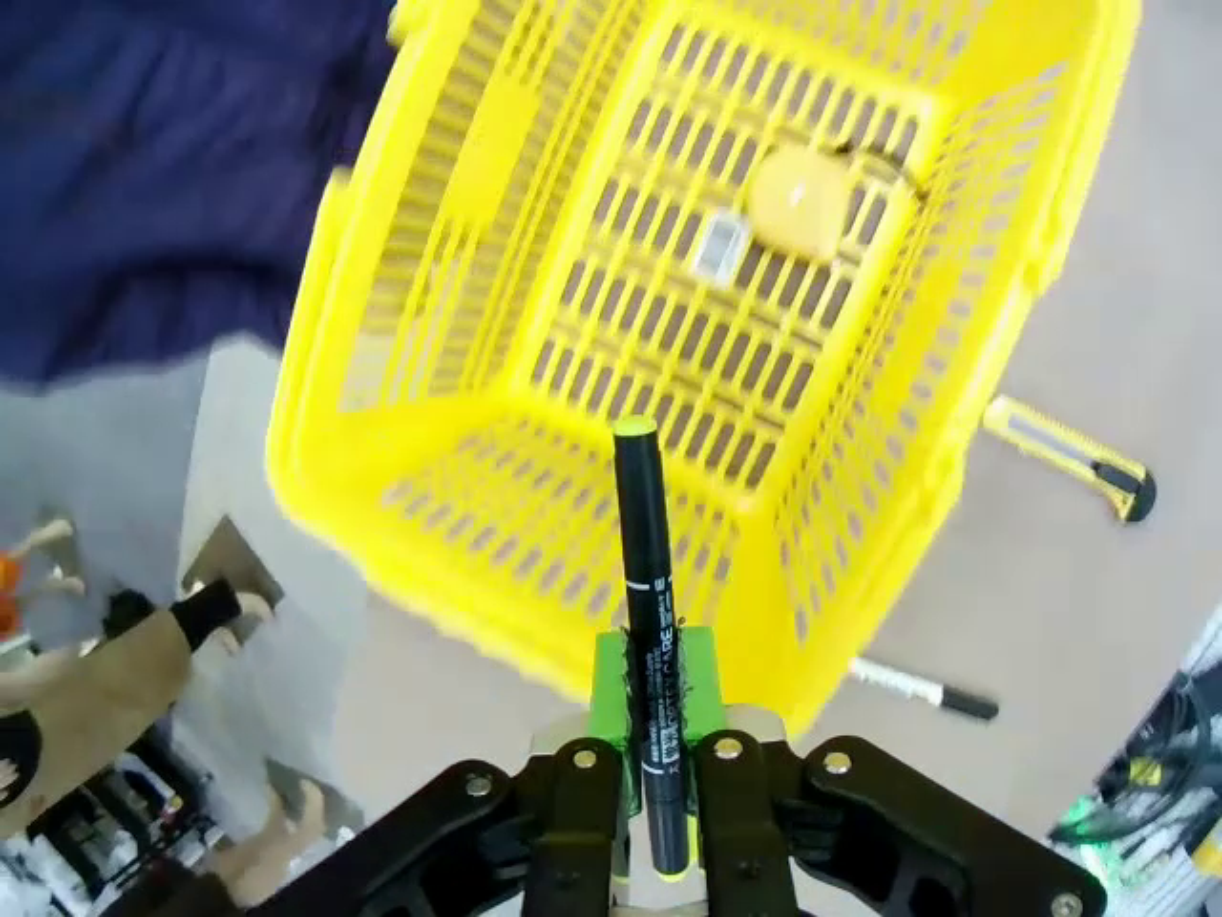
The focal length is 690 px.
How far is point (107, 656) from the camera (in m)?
1.299
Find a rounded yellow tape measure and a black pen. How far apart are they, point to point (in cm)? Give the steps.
Rounded yellow tape measure: pixel (799, 203), depth ≈ 35.3 cm
Black pen: pixel (648, 614), depth ≈ 13.5 cm
Difference in the image plane ≈ 19.9 cm
Depth difference = 35.3 - 13.5 = 21.8 cm
Distance = √(difference in the image plane² + depth difference²) = √(19.9² + 21.8²) = 29.5 cm
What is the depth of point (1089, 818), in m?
0.541
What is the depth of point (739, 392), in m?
0.412
